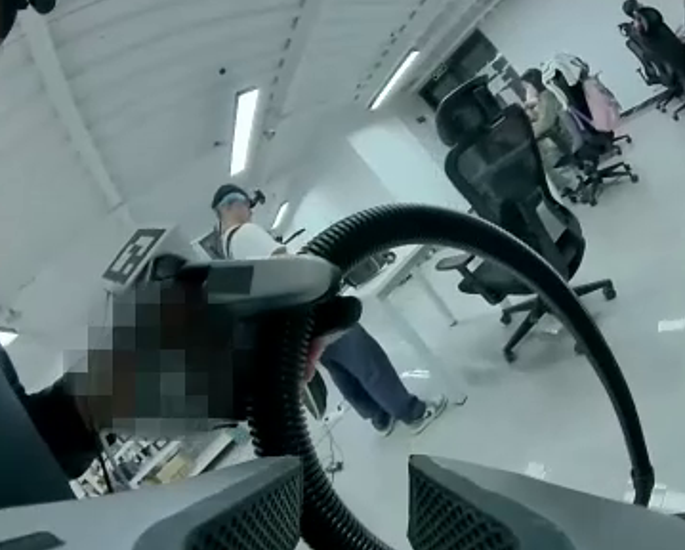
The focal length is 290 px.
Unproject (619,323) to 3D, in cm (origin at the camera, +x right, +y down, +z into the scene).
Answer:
(124.3, 17.6, 96.8)

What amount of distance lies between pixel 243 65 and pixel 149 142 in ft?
3.672

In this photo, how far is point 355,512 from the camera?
44.55 inches

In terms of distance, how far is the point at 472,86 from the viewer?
886 mm

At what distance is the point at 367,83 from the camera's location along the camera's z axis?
4.366 metres

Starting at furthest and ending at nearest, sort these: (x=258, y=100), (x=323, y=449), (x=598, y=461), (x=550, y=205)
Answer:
(x=258, y=100)
(x=323, y=449)
(x=550, y=205)
(x=598, y=461)

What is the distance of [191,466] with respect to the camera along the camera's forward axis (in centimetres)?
281.9

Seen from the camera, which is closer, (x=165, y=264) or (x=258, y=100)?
(x=165, y=264)

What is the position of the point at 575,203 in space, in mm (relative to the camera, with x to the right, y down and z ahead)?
(2183, -750, 2272)

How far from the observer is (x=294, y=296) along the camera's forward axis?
15.6 centimetres

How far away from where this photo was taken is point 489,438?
102.5 centimetres

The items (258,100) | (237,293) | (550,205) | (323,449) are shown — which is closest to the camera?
(237,293)

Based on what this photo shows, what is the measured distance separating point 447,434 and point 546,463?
1.756 ft

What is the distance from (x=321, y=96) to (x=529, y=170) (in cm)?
374.0

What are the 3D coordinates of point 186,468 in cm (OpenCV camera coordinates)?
(-195.6, 229.3, 279.1)

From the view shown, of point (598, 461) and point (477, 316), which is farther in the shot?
point (477, 316)

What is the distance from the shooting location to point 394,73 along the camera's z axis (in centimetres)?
378.3

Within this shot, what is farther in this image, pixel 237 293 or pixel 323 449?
pixel 323 449

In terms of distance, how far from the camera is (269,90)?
3.036 m

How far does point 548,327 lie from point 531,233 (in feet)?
2.079

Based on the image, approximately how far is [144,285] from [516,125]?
129.4 cm

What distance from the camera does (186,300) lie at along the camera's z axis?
0.170 m

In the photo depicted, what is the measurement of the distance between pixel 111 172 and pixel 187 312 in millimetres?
3088
